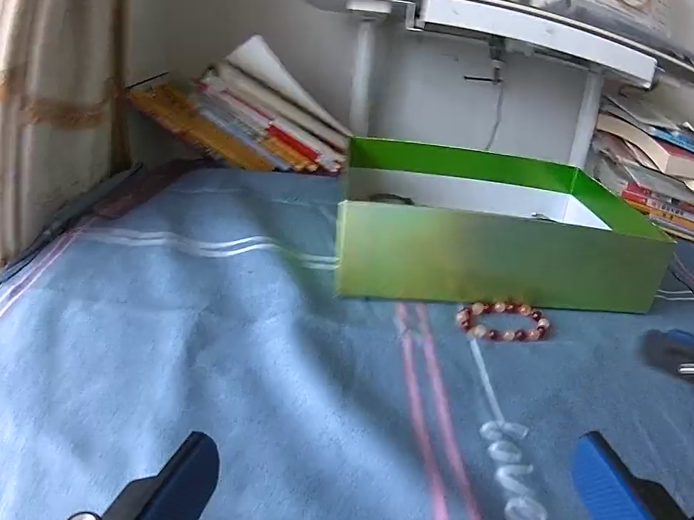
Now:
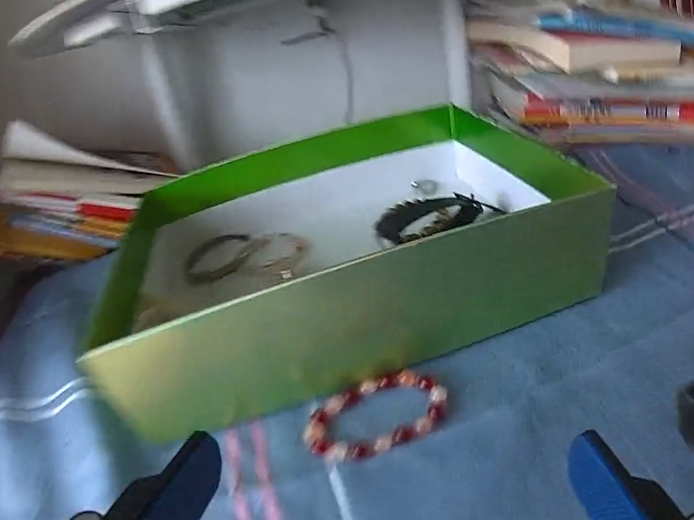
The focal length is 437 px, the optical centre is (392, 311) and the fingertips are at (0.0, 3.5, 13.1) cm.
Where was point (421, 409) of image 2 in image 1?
[532, 326]
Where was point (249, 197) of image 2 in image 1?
[416, 174]
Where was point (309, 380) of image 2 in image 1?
[459, 292]
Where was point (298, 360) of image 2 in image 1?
[455, 275]
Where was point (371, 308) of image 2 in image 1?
[511, 256]
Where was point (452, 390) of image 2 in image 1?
[552, 325]
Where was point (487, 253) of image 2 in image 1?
[588, 250]
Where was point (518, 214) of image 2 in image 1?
[619, 234]
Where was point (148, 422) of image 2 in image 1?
[342, 274]
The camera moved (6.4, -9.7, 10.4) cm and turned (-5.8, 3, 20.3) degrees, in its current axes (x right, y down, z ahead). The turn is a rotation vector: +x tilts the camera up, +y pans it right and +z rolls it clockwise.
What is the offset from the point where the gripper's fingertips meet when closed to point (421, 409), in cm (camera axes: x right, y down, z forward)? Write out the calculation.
Same point in image 1: (532, 326)
Lens distortion: small
With the camera's turn undone = (532, 326) rotated by (5.8, -3, -20.3) degrees = (497, 238)
Disparity in y = 238 - 409 = -171 px
Pixels from centre = 238 - 311 = -73 px
Depth = (focal length * move down - pixels from centre * move ahead) / disparity = (437 * (-9.7) - (-73) * 10.4) / (-171) = (-4238.9 - (-759.2)) / (-171) = -3479.7 / (-171) = 20.3 cm
Right of the camera = (x - centre x) * depth / focal length = (421 - 392) * 20.3 / 437 = 1.3 cm
Down from the camera = (y - centre y) * depth / focal length = (409 - 311) * 20.3 / 437 = 4.6 cm
Offset = (right, down, depth) - fingertips = (1.3, 4.6, 20.3) - (0.0, 3.5, 13.1) = (1.3, 1.1, 7.2) cm
Between the fingers? no
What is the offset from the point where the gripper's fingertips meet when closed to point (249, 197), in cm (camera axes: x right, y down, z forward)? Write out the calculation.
Same point in image 1: (416, 174)
Lens distortion: too large to triangulate
Estimated depth ≈ 33.6 cm
Right of the camera ≈ -11.8 cm
Down from the camera ≈ -9.4 cm
Offset = (right, down, depth) - fingertips = (-11.8, -9.4, 33.6) - (0.0, 3.5, 13.1) = (-11.8, -12.9, 20.5) cm
Between the fingers? no
